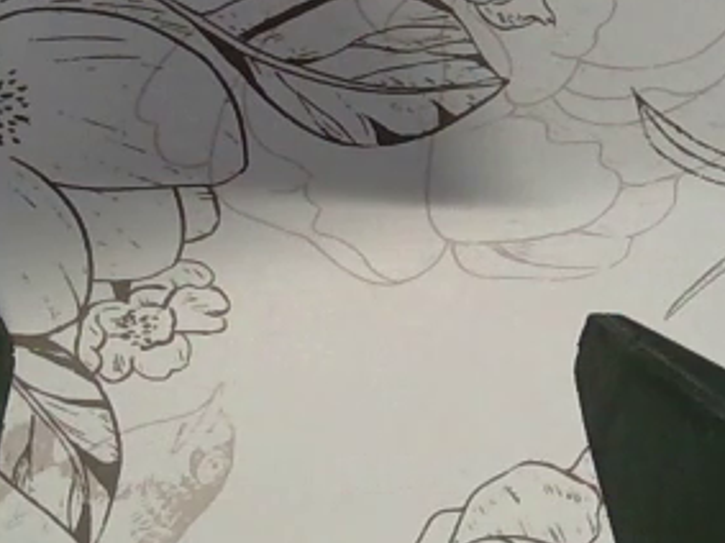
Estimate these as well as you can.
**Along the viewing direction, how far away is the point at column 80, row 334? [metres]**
around 0.156 metres

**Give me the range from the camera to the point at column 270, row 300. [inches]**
around 6.5 inches

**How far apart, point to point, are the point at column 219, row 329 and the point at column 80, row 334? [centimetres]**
around 2.2 centimetres

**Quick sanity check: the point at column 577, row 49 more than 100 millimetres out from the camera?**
yep

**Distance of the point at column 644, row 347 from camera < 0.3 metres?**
yep

